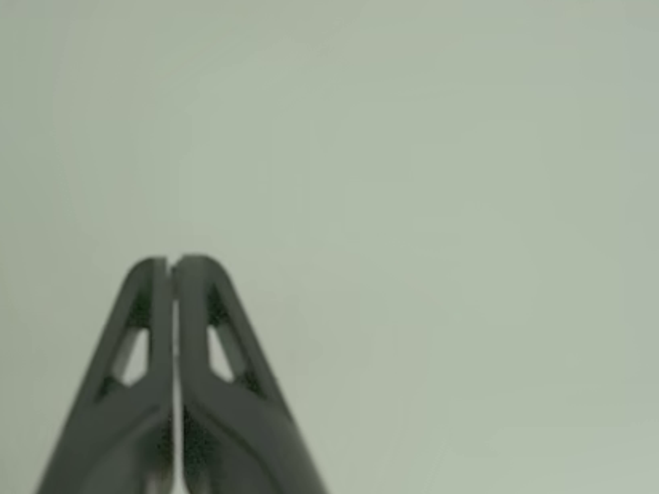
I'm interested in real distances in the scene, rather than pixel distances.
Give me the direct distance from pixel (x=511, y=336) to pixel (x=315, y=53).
37.7 cm
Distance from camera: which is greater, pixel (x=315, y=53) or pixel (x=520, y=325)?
Pixel (x=520, y=325)
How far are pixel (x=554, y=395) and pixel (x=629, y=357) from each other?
8.5 cm
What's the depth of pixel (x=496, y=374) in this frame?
88.7 cm
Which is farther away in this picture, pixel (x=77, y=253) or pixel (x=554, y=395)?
Pixel (x=554, y=395)
